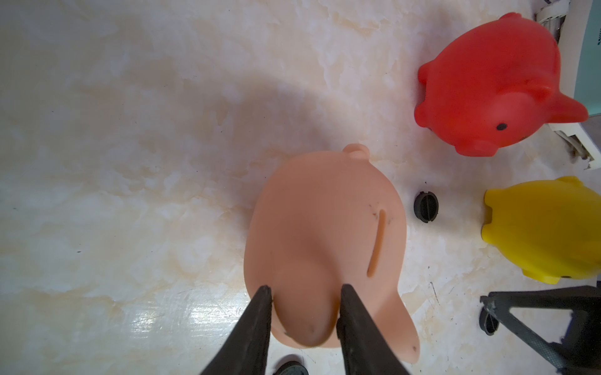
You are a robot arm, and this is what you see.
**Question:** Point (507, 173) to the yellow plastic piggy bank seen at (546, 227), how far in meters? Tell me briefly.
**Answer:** Best guess: 0.117 meters.

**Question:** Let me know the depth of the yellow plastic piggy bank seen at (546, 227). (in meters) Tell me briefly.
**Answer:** Maybe 0.239 meters.

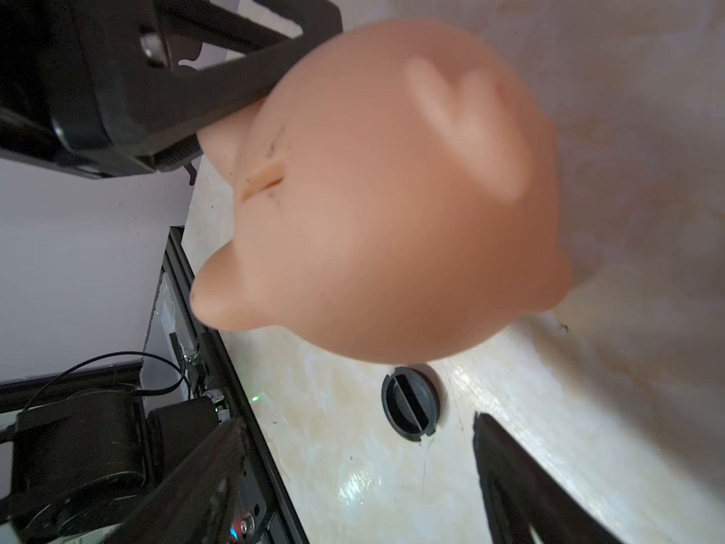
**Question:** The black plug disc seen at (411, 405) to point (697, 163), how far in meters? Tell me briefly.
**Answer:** Best guess: 0.146 meters.

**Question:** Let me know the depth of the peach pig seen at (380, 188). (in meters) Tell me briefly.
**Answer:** Maybe 0.062 meters.

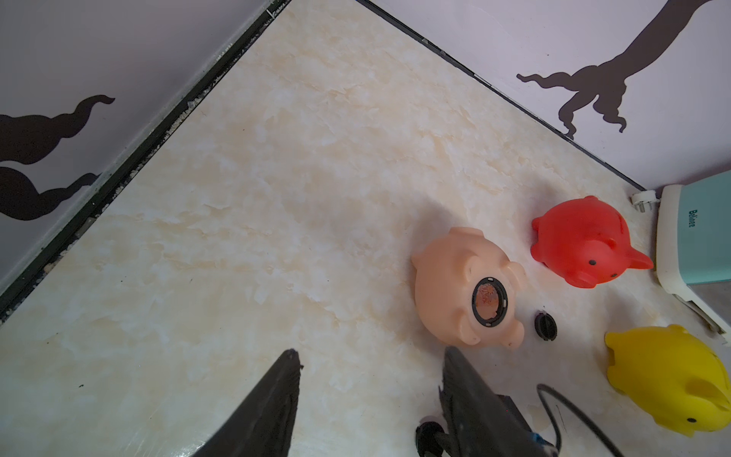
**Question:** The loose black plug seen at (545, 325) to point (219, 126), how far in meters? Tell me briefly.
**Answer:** Best guess: 0.506 meters.

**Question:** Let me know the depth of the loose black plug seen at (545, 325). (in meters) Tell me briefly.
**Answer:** Maybe 0.368 meters.

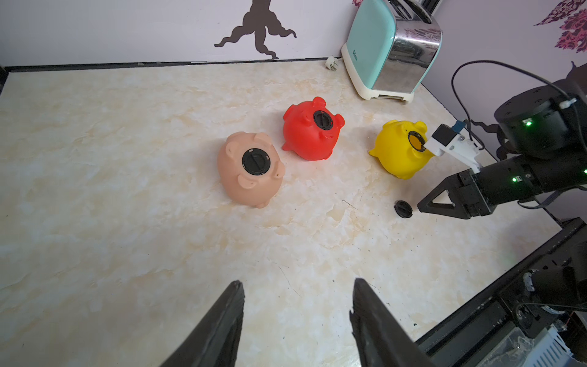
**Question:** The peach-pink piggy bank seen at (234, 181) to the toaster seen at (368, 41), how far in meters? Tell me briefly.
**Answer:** Best guess: 0.535 meters.

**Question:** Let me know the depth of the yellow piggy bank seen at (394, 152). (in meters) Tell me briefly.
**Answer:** Maybe 0.436 meters.

